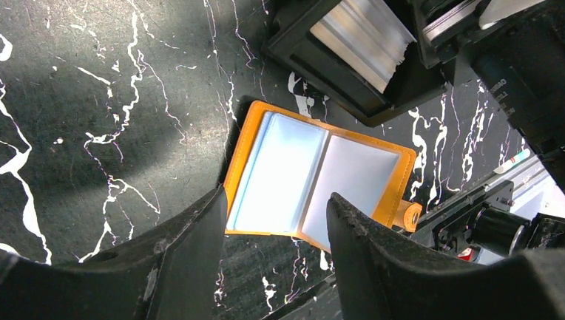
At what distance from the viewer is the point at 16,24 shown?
153 millimetres

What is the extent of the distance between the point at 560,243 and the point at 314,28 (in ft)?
1.326

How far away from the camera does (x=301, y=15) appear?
0.608 ft

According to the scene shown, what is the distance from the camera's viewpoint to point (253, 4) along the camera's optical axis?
215mm

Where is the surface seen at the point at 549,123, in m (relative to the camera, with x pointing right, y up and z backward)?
(0.116, 0.016, -0.138)

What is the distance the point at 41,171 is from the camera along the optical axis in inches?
6.87

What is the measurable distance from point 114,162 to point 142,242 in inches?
5.11

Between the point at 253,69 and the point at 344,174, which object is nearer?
the point at 253,69

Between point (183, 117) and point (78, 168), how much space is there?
68 millimetres

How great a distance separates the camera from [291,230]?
28.1 cm

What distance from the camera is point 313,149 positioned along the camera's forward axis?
26.7cm

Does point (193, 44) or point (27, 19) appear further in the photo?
point (193, 44)

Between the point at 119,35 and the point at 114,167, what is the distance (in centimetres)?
7.7

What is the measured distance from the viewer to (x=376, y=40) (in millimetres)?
223

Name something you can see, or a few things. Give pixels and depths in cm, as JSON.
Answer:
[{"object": "card holder", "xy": [319, 176], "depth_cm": 27.3}]

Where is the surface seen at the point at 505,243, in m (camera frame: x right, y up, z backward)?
(0.299, -0.112, -0.428)

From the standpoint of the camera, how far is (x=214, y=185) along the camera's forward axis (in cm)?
23.4
